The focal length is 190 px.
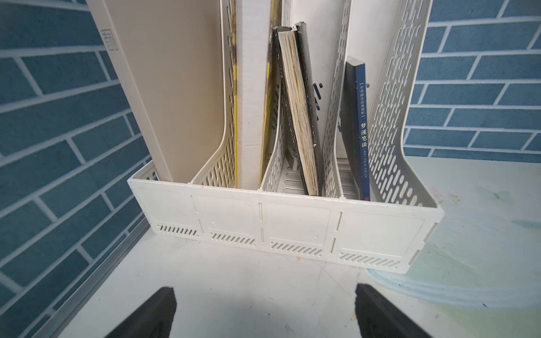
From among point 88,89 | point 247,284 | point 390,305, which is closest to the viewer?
point 390,305

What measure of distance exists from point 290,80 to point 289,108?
0.101 ft

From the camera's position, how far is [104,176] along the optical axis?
0.916 feet

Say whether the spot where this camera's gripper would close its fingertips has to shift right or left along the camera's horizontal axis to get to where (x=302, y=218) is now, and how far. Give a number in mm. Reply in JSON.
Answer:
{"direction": "right", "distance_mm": 40}

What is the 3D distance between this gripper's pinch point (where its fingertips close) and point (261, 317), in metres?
0.11

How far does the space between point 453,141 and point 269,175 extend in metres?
0.43

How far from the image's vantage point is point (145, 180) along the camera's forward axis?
0.705 feet

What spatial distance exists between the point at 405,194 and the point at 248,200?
18.2cm

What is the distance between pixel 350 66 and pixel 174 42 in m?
0.19

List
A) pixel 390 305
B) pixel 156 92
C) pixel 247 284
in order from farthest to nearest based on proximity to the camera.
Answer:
pixel 247 284 → pixel 156 92 → pixel 390 305

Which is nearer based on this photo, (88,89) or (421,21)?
(421,21)

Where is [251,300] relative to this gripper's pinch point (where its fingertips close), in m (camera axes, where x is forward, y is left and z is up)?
(0.100, 0.013, -0.065)

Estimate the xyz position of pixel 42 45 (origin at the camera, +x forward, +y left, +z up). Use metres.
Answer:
(0.206, 0.240, 0.139)

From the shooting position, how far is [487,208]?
11.31 inches

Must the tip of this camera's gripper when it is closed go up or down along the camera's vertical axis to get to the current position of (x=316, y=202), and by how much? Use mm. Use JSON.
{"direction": "up", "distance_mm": 31}

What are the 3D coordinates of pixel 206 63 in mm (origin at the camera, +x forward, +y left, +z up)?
(259, 79, 151)

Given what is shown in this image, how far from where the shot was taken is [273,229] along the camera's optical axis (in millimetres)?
213

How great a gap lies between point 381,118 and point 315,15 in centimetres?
19.0

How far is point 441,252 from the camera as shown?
0.23m

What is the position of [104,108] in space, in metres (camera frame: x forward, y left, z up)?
(0.273, 0.230, 0.099)

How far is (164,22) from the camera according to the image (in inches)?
7.44

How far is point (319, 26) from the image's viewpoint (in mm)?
313

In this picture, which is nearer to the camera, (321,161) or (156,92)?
(156,92)

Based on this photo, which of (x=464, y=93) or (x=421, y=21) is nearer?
(x=421, y=21)

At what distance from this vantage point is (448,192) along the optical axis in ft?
1.04

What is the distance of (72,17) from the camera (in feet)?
0.75

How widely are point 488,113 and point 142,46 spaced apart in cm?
57.1
